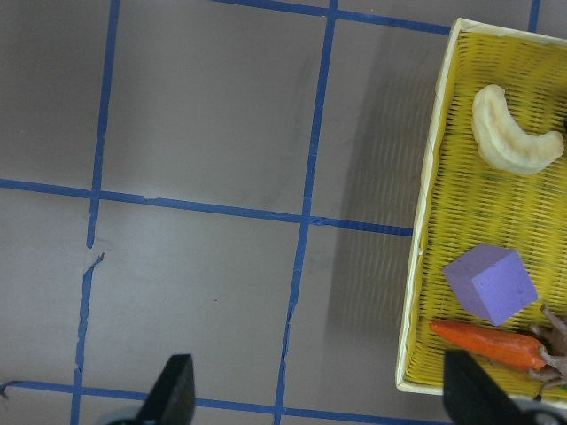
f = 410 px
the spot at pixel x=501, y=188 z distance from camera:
487mm
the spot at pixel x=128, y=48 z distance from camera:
463mm
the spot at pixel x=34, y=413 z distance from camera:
497mm
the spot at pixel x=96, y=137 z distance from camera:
471mm
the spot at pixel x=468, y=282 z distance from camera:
439mm
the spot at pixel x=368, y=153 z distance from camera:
483mm
